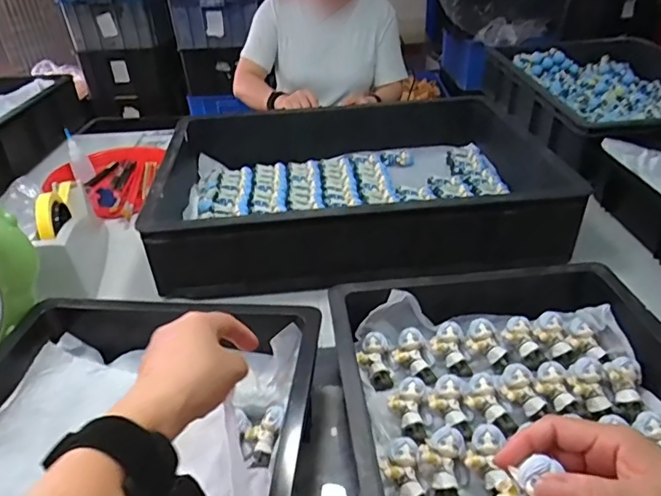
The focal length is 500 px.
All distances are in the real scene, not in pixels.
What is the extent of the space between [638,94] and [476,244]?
504 mm

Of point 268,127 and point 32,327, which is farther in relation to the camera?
point 268,127

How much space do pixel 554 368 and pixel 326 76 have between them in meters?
0.995

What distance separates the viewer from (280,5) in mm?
1226

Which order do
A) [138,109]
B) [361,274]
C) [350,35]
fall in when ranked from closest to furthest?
[361,274]
[350,35]
[138,109]

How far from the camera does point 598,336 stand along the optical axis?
0.518m

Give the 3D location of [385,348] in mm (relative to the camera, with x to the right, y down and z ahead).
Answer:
(58, 106, 533)

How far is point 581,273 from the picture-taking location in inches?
21.34

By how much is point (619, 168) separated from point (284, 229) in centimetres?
46.7

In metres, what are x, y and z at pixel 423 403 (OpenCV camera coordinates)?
(0.088, 0.147, 0.476)

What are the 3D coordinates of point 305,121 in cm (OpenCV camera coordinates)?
(-4.8, -24.5, 97.5)

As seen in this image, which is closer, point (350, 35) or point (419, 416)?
point (419, 416)

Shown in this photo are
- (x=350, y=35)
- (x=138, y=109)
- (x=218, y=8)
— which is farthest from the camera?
(x=138, y=109)

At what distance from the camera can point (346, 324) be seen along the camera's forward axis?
1.633ft

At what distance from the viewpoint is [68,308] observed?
1.779 feet

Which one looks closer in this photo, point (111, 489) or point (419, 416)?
point (111, 489)

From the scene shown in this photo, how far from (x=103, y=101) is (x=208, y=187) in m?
1.722

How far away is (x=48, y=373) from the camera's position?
0.496 m

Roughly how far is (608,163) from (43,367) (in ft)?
2.463

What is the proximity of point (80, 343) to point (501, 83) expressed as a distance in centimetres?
96.8

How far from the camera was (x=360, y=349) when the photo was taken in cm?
54.2

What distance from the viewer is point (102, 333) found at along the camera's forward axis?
56.1 centimetres

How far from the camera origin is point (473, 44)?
70.41 inches
